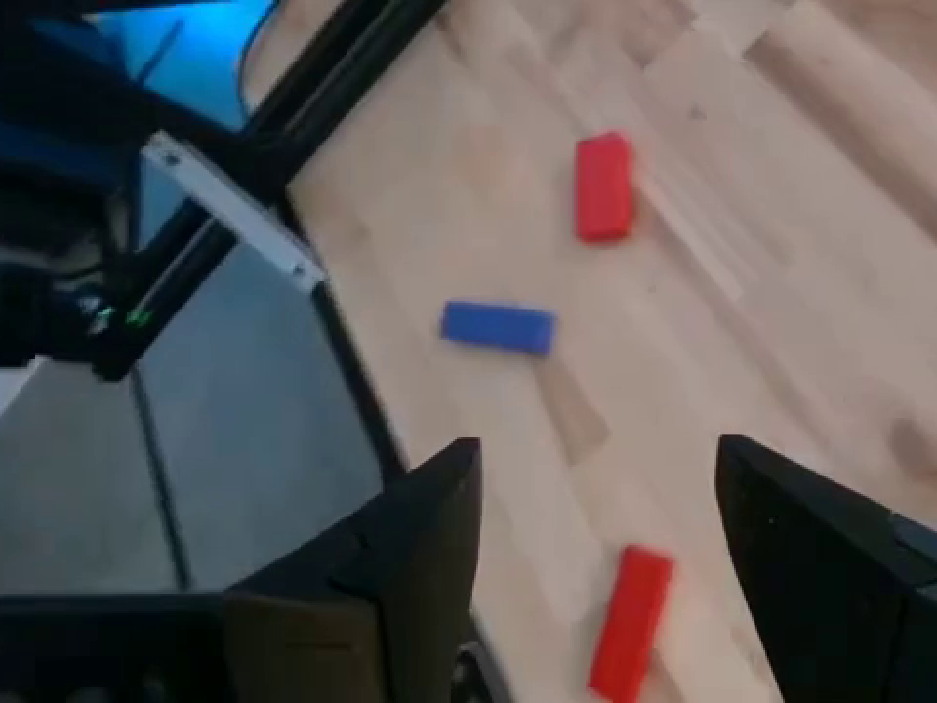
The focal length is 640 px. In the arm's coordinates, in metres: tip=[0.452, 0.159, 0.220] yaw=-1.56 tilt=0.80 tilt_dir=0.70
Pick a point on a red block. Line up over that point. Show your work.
Red block: at (645, 573)
Where the gripper would land: (832, 487)
Gap right in the picture ≈ -0.088 m
Gap up in the picture ≈ -0.042 m
Picture right, in the arm's axes = (cos(yaw), sin(yaw)) = (cos(-1.56), sin(-1.56)) = (0.011, -1.000)
Picture up, in the arm's axes = (-sin(yaw), cos(yaw)) = (1.000, 0.011)
Move = gap right · picture right + gap up · picture up = -0.088 · (0.011, -1.000) + (-0.042) · (1.000, 0.011) = (-0.043, 0.088) m
New position = tip + move = (0.452, 0.159) + (-0.043, 0.088) = (0.409, 0.247) m
Length of the move = √((-0.043)² + 0.088²) = 0.098 m
Lined up before the move (within 0.02 m)? 0.098 ≥ 0.02, so no
